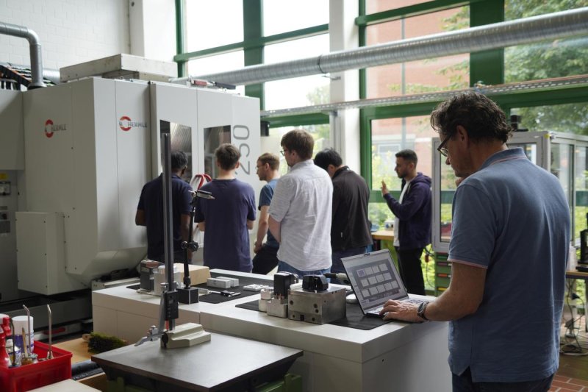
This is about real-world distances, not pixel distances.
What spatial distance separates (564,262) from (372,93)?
181 inches

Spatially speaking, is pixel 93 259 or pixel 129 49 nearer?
pixel 93 259

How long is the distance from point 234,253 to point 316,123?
3325mm

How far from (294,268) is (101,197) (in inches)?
49.3

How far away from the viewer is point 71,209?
3369 millimetres

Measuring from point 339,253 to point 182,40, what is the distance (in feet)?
16.9

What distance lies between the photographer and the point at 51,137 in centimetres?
346

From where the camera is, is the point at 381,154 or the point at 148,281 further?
the point at 381,154

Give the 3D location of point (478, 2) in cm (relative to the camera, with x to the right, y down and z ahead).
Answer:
(173, -182, 513)

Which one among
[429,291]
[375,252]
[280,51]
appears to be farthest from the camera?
[280,51]

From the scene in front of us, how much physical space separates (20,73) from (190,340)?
3.10m

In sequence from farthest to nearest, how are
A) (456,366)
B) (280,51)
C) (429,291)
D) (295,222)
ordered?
(280,51), (429,291), (295,222), (456,366)

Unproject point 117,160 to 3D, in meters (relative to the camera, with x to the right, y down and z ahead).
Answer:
(-1.08, -0.22, 3.33)

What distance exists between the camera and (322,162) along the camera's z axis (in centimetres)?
408

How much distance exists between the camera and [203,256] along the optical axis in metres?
3.51

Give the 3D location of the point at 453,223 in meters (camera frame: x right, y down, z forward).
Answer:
(0.42, 0.07, 1.44)

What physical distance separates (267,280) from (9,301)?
2157 millimetres

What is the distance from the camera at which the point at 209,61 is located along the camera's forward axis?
24.8 feet

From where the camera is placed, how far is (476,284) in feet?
4.56

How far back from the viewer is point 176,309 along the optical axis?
1.72 meters

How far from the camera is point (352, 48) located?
19.0 feet

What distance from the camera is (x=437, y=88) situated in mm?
5387

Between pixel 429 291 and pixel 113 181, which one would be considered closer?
pixel 113 181
